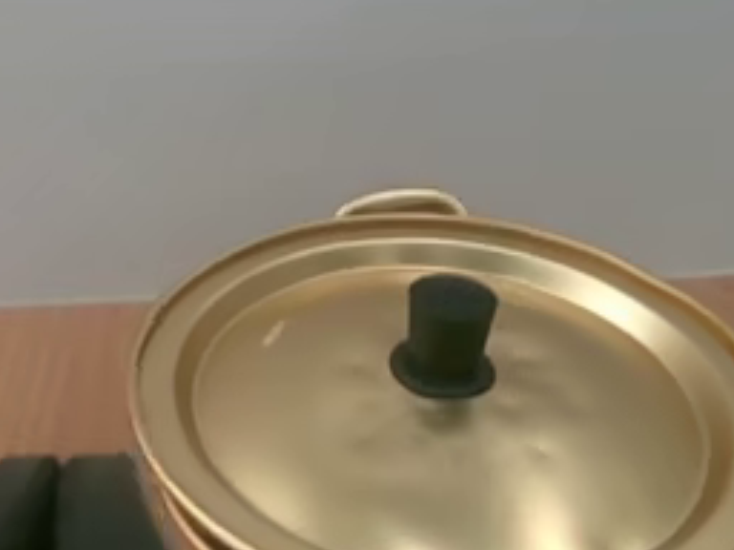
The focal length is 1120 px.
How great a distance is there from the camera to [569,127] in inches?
19.23

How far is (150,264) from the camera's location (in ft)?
1.62

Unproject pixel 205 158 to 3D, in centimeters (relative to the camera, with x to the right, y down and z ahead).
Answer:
(-7.0, -5.0, 47.4)

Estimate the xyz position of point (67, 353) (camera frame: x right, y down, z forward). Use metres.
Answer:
(-0.126, 0.033, 0.459)

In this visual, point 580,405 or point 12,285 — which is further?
point 12,285

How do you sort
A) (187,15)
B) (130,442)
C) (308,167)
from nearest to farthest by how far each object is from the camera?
(130,442), (187,15), (308,167)

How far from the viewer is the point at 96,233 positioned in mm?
483

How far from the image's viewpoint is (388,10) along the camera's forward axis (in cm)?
45.4

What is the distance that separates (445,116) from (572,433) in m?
0.22

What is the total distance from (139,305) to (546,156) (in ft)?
0.62

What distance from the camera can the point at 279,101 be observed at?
1.529 ft

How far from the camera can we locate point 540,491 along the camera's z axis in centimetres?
27.2

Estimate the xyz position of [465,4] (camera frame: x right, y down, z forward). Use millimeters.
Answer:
(39, -110, 457)

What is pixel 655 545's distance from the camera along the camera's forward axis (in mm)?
262

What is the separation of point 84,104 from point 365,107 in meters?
0.12

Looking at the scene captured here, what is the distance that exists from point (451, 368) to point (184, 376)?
2.84 inches

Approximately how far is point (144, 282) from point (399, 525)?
0.26 metres

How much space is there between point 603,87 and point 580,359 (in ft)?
0.63

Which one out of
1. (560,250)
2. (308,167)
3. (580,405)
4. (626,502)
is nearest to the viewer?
(626,502)

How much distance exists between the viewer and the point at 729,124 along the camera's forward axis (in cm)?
49.7

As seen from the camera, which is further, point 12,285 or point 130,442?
point 12,285

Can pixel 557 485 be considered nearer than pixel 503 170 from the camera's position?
Yes

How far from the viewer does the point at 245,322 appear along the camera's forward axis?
33.6 cm
